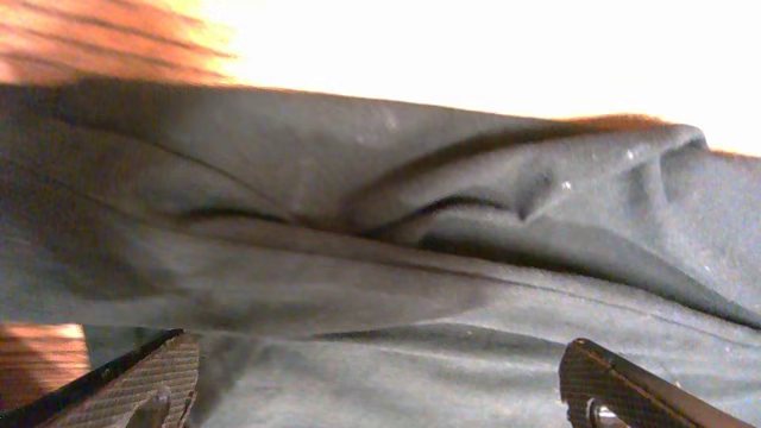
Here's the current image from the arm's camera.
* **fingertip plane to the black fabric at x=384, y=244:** 6cm
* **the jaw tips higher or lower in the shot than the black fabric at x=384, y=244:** lower
